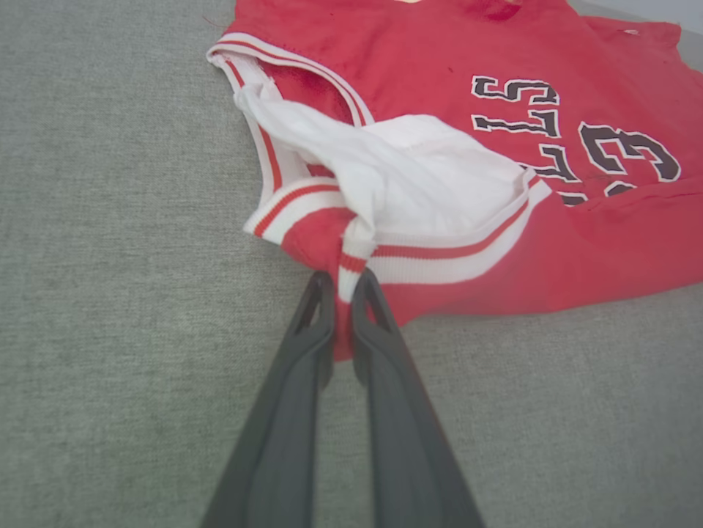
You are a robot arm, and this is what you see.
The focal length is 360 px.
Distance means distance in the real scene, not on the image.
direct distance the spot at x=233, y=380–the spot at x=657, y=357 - 22 cm
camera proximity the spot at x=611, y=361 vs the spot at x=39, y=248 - the spot at x=39, y=248
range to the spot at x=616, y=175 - 22 cm
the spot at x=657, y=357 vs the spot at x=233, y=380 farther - the spot at x=657, y=357
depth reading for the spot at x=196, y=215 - 16 cm
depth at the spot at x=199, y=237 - 16 cm
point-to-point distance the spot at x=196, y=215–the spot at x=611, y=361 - 22 cm
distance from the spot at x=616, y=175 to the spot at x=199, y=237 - 25 cm
